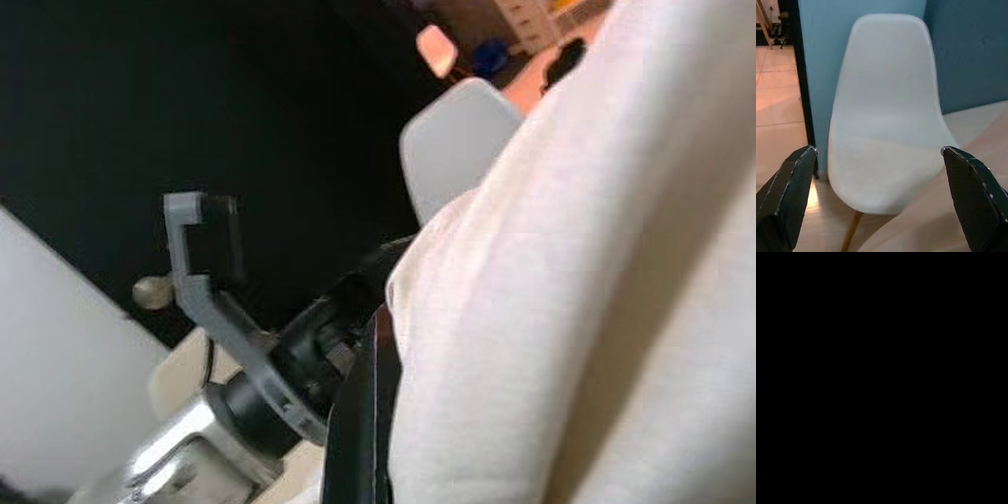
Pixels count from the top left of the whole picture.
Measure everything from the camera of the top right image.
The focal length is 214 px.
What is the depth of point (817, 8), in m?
0.616
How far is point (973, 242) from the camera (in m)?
0.080
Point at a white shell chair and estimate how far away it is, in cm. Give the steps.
Position in the image: (885, 131)
Edge pixels: (832, 113), (941, 116)
Span in pixels = sqrt((941 - 832)**2 + (116 - 113)**2) = 109 px
Real span ~ 38.4 cm
Depth = focal length * real span / span in pixels = 214 * 38.4 / 109 = 75.4 cm
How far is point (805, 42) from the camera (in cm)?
66.8
